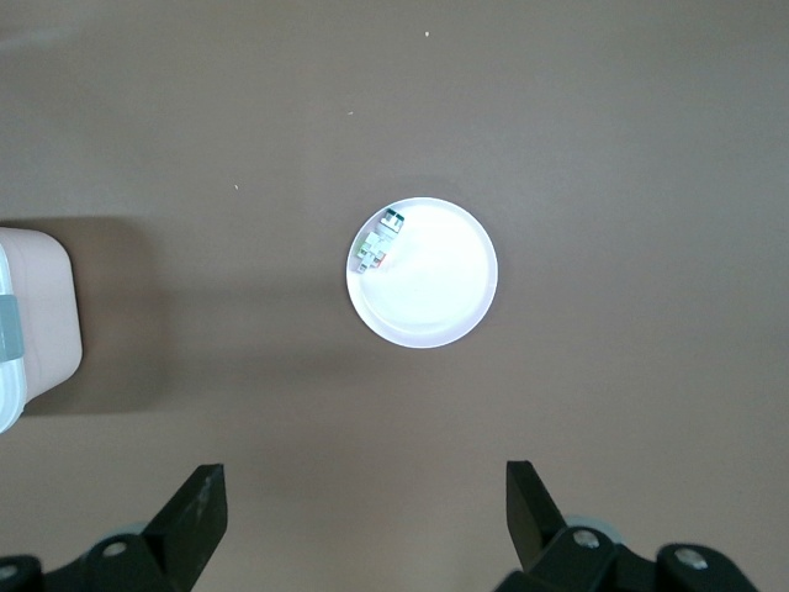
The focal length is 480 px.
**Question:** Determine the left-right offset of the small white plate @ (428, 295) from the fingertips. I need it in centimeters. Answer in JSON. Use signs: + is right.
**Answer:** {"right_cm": 5.4}

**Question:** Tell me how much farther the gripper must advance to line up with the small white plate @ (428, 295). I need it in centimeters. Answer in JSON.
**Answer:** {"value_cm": 44.0}

